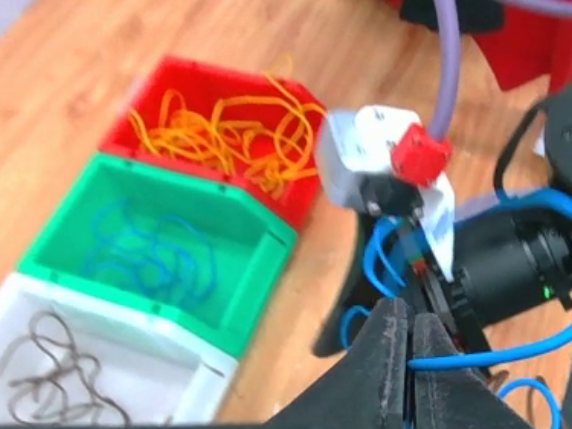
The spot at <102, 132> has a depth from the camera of 29 in.
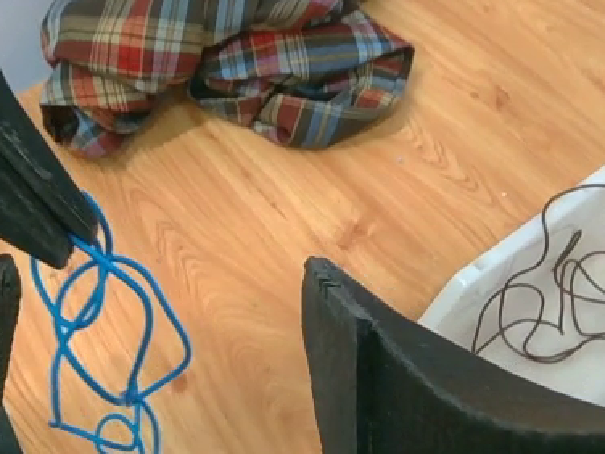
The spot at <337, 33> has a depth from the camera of 23 in.
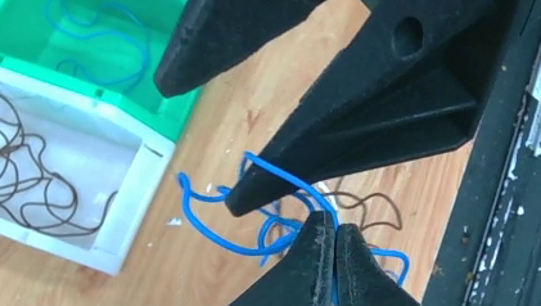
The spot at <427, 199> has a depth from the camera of 19 in.
